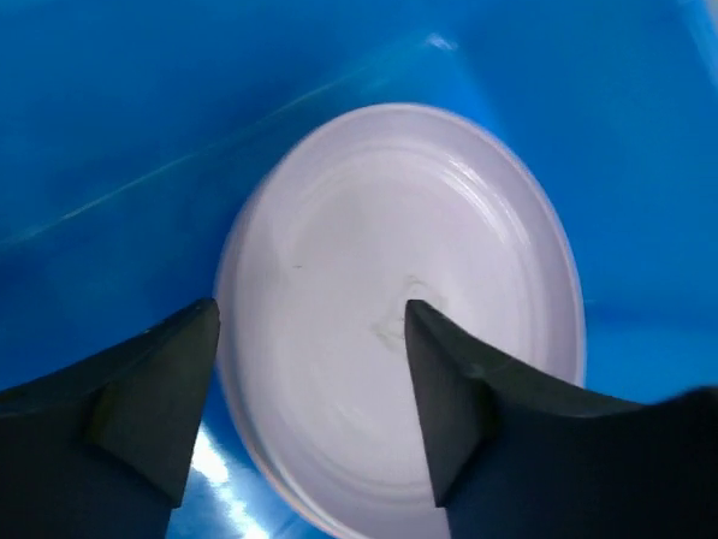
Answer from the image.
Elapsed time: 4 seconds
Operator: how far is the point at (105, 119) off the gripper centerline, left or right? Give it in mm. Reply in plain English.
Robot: Best guess: 91 mm left.
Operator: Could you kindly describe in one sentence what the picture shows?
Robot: The picture shows a whitish, shallow, round dish resting on a shiny blue surface, with the two dark fingers of a gripper visible in the foreground.
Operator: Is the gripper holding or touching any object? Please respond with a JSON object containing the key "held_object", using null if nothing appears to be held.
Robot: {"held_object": null}
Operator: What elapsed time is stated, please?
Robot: 4 seconds
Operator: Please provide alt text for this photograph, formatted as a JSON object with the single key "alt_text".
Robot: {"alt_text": "A pale round dish on a glossy blue surface, viewed from above between two dark gripper fingers."}
